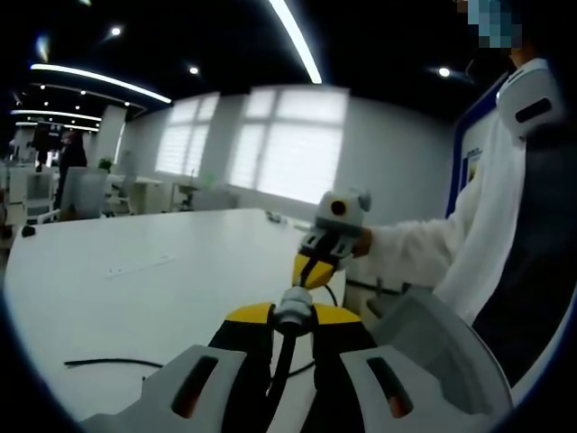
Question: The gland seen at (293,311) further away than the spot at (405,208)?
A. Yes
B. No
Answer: B.

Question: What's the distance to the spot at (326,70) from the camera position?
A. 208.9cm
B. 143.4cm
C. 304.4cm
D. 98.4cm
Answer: A.

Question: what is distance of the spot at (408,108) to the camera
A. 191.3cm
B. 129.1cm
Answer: A.

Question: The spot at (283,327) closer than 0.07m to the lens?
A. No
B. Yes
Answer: A.

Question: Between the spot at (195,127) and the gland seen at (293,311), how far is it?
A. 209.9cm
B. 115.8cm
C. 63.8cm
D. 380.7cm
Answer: D.

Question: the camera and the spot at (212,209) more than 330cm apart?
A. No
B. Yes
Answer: A.

